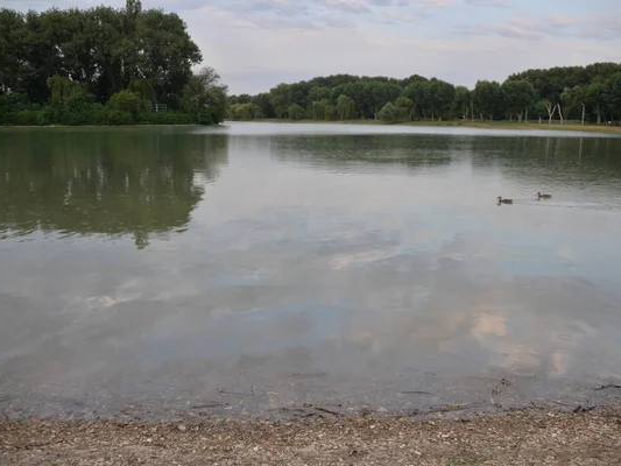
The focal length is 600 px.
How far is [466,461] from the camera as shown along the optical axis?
4.67m

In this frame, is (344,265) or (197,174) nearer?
(344,265)

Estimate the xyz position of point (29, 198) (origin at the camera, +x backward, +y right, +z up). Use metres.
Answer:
(-17.61, -8.22, 1.01)

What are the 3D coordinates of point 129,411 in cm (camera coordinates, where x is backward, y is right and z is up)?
(-582, -175, -174)

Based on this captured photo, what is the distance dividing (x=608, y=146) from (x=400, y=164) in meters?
25.3

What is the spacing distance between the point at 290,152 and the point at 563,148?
66.5ft

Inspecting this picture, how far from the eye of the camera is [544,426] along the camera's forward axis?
5426 millimetres

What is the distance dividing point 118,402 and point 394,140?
5046 centimetres

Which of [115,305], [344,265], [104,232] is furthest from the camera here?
[104,232]

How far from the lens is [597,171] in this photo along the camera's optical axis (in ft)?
88.3

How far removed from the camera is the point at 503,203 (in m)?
17.6

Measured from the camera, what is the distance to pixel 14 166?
85.0 ft

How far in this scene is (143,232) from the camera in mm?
13408

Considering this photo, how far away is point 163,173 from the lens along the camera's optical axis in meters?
24.3

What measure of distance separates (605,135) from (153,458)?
72.5 metres

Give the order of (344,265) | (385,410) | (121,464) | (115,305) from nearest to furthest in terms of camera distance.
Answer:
(121,464)
(385,410)
(115,305)
(344,265)

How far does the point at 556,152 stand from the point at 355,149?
1327 centimetres

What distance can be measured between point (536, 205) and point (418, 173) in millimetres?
8935

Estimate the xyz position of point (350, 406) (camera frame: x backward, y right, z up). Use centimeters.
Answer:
(-595, 40, -173)

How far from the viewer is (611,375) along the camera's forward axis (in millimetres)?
6706

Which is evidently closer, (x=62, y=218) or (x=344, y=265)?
(x=344, y=265)

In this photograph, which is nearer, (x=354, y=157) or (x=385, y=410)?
(x=385, y=410)

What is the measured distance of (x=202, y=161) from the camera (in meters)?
30.5
